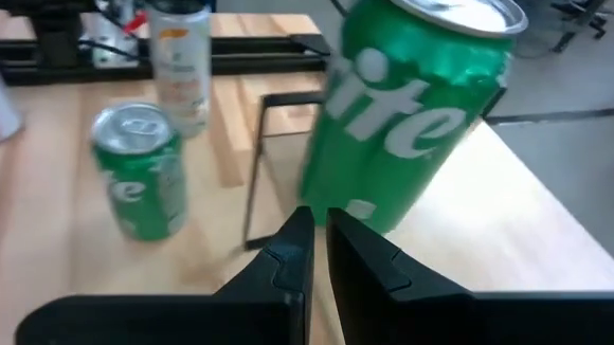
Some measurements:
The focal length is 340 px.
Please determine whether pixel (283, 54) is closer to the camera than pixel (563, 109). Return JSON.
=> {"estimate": true}
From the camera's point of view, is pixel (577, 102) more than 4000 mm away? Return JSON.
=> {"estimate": false}
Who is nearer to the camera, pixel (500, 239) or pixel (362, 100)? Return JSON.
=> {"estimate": "pixel (362, 100)"}
